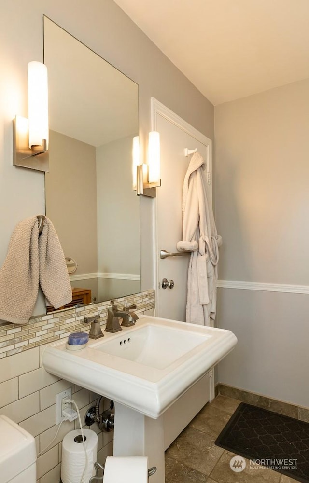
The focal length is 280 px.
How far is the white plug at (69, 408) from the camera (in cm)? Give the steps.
Edge pixels: (69, 397), (69, 421)
True size ~ 9.6 cm
Size in the image = 421 - 397 = 24 px
Distance from the camera = focal length * true size / size in the image = 280 * 9.6 / 24 = 112.0 cm
